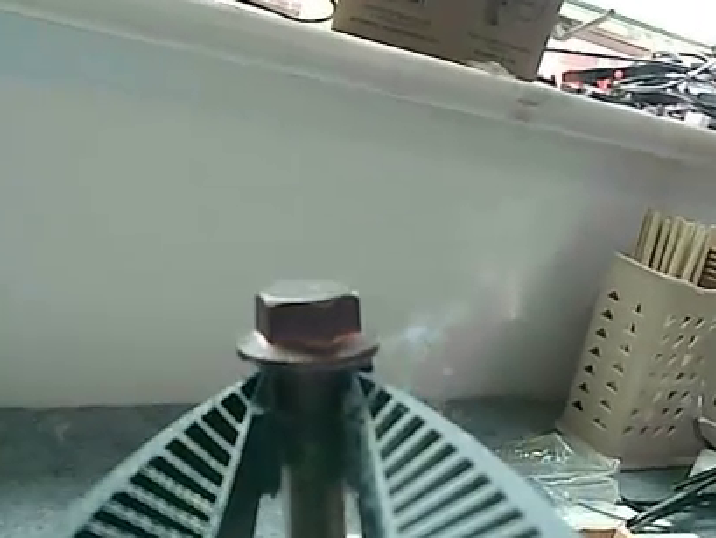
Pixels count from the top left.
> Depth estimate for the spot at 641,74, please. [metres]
I'd estimate 0.79m.
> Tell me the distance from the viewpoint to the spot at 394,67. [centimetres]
It's 51cm away.
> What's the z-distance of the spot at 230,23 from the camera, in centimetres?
It's roughly 45cm from the lens.
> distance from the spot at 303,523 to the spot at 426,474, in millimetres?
30mm or so.
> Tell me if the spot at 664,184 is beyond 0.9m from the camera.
No.
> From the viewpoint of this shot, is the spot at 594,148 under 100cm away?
Yes.
